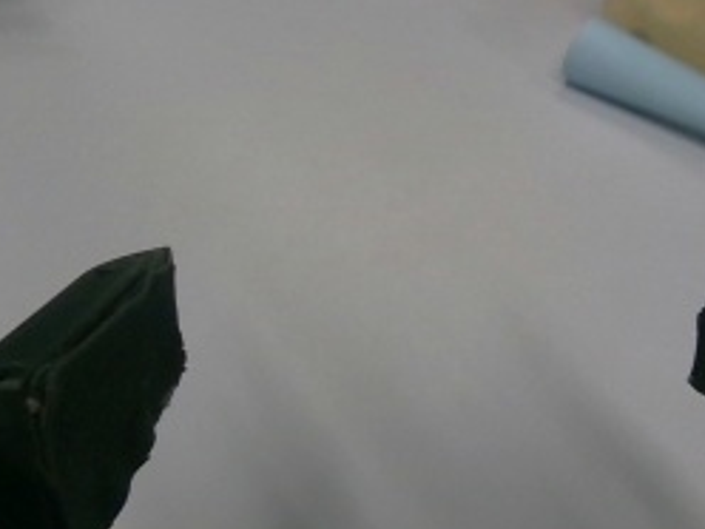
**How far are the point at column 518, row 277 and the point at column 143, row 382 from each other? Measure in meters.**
Straight line: 0.162 m.

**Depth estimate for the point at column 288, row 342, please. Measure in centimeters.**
19.9 cm or so.

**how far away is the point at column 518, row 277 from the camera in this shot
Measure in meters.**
The point at column 518, row 277 sits about 0.217 m away.

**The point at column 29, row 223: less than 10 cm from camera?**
nope

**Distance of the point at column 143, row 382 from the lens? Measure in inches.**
Somewhere near 3.2 in.

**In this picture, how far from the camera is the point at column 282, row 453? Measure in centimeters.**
17.5 cm, roughly.

